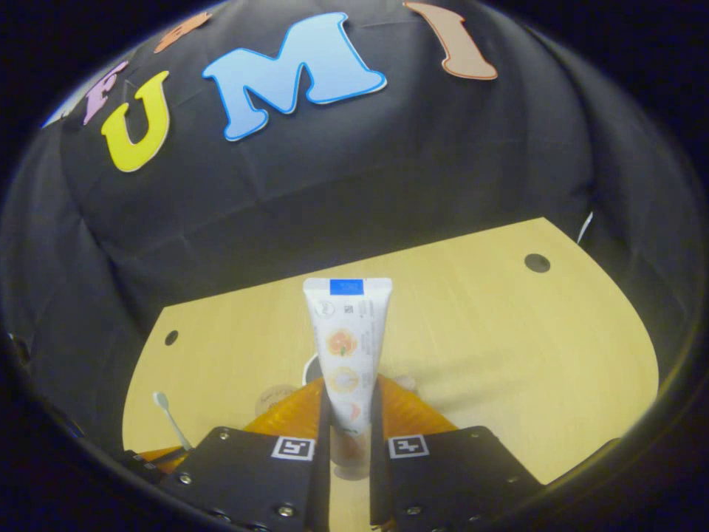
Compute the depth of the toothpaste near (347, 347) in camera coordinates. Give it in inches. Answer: 3.8
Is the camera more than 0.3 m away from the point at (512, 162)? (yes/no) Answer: yes
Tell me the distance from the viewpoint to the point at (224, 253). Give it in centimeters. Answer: 55.5
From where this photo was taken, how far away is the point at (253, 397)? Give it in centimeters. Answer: 27.2
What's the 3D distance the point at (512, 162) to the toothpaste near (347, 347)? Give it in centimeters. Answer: 59.7
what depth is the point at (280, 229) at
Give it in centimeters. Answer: 51.8
